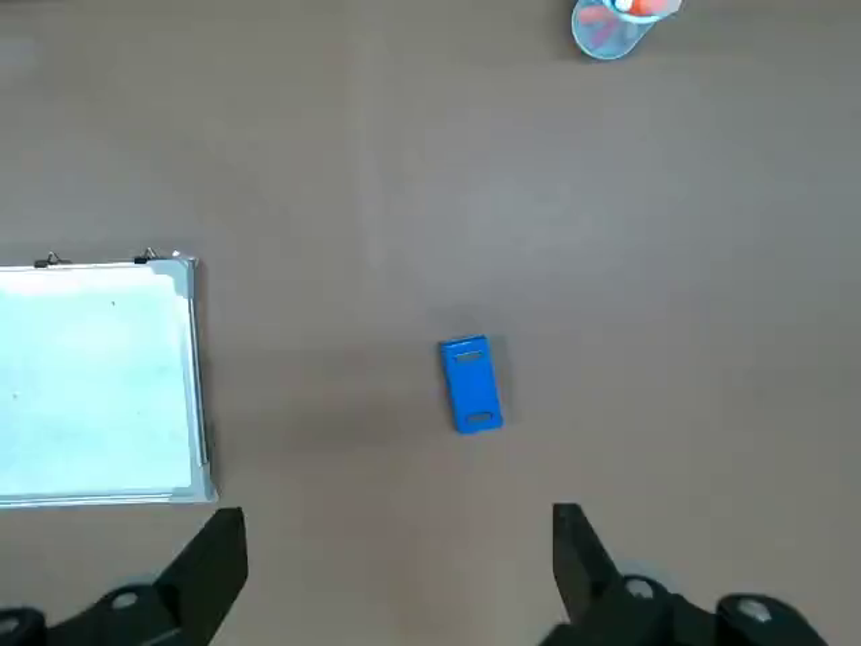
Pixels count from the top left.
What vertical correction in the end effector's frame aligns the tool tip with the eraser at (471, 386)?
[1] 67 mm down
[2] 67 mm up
[1]
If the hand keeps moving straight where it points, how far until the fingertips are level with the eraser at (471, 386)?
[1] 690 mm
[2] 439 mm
[2]
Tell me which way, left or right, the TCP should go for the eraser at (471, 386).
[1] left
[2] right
[2]
